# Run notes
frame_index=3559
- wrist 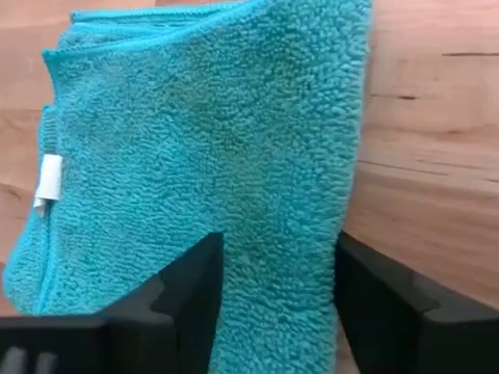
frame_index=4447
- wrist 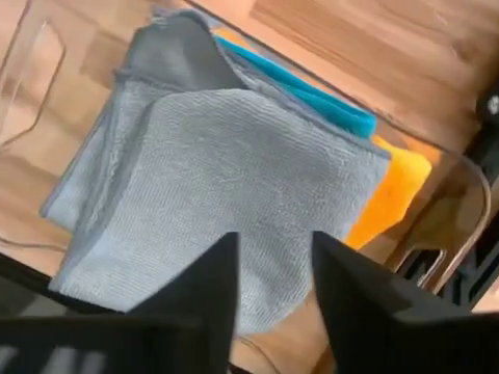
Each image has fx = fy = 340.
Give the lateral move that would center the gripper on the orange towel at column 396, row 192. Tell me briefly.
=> Around 78 millimetres to the right.
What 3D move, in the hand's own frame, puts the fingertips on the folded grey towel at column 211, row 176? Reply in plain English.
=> Estimate: 29 millimetres to the left, 1 millimetre up and 66 millimetres forward.
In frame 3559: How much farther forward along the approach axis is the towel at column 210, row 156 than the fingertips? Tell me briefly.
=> Around 18 millimetres forward.
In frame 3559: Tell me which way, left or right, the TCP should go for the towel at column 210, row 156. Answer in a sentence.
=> I'd say left.
